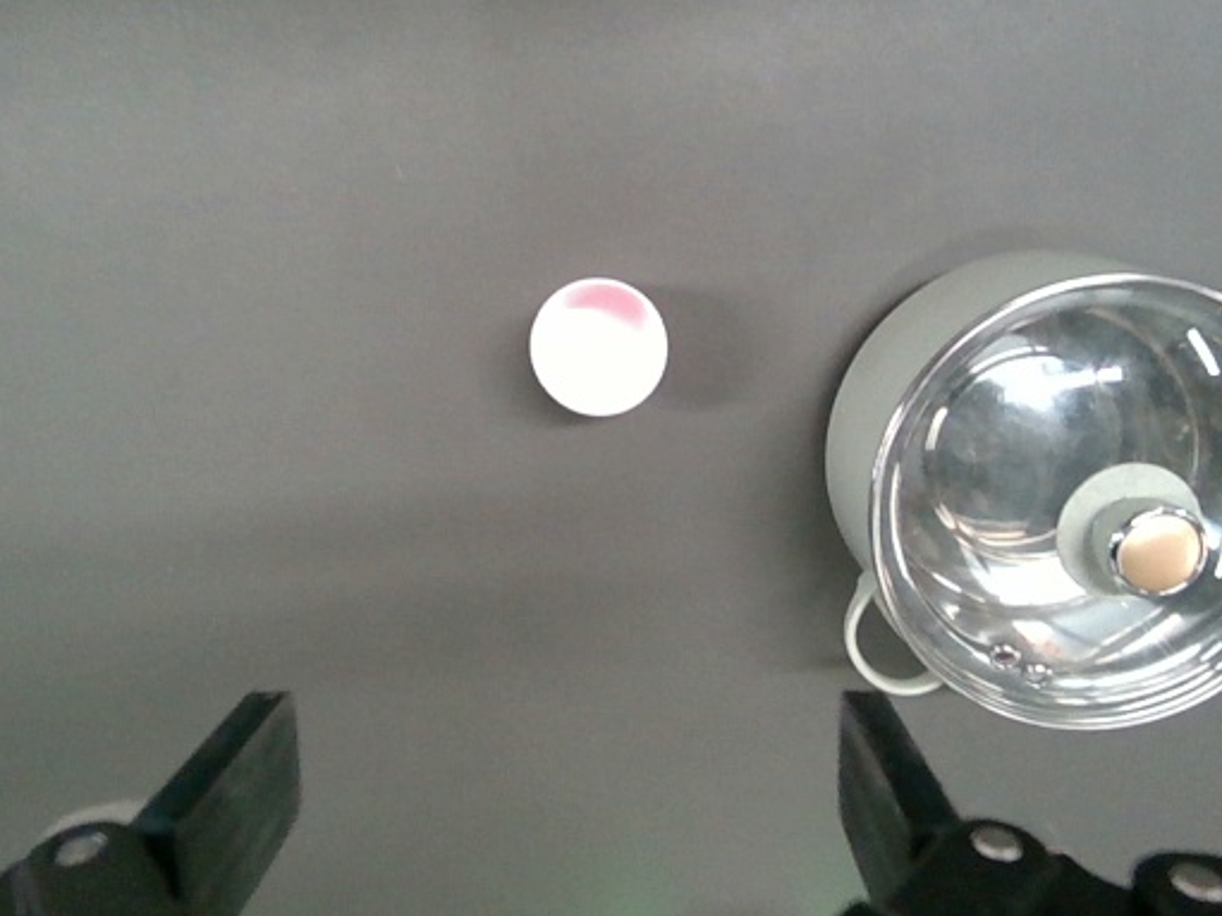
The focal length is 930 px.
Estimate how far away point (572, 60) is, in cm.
56.1
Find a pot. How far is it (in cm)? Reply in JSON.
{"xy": [1079, 412], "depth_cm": 55.3}
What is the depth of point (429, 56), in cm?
56.3
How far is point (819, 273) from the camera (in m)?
0.584
